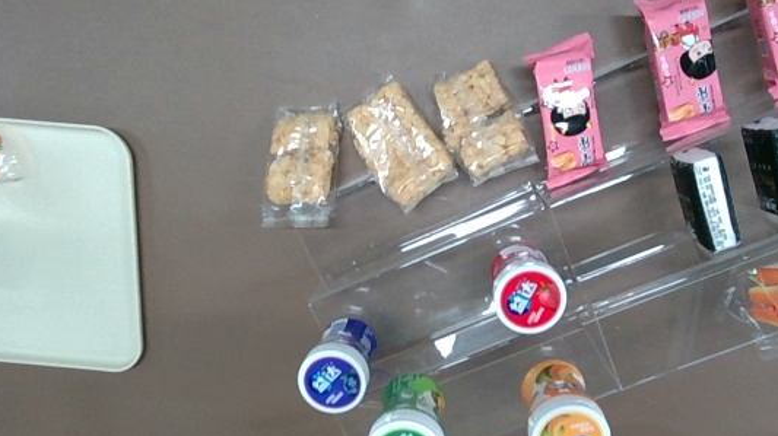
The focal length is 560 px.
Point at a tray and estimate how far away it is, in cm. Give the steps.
Pixel: (53, 287)
Endpoints: (55, 123), (55, 365)
Apparent size = 365 - 123 = 242 px
Physical size ≈ 26.6 cm
Depth = focal length × physical size / apparent size = 560 × 26.6 / 242 = 61.6 cm
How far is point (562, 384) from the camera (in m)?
0.412
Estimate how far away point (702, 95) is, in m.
0.477
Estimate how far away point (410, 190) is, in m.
0.520
